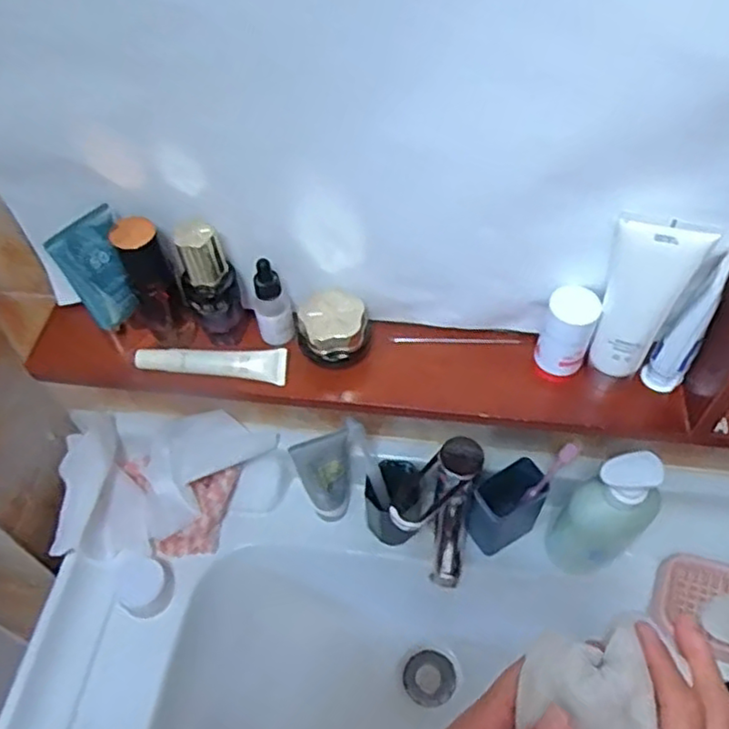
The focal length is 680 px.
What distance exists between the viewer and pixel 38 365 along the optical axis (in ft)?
1.826

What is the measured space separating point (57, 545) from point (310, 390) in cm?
35.0

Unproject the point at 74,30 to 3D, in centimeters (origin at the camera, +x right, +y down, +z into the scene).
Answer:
(-16.4, -18.9, 38.6)

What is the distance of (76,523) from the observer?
27.78 inches

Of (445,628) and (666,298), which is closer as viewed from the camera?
(666,298)

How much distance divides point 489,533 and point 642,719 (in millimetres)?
410

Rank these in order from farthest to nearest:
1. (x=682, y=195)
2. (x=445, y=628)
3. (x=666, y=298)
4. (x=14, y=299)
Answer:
(x=445, y=628), (x=14, y=299), (x=666, y=298), (x=682, y=195)

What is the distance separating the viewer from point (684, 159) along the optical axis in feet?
1.264

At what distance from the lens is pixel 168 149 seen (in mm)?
459

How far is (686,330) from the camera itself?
0.462m

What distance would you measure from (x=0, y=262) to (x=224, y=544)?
36.9 centimetres

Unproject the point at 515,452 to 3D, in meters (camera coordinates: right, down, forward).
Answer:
(0.159, 0.092, 0.705)

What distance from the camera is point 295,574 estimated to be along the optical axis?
30.78 inches

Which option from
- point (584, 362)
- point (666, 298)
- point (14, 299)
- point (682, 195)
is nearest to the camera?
point (682, 195)

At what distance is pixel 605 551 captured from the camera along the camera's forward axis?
2.145ft

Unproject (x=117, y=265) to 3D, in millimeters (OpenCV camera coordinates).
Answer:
(-183, -73, 505)

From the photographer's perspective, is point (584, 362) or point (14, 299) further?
point (14, 299)

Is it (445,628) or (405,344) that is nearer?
(405,344)

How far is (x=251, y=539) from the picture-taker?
2.509 feet

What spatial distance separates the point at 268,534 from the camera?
774 mm

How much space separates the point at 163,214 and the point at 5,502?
0.389 meters

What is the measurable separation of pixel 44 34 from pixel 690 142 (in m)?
0.367

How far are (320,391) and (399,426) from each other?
0.641ft
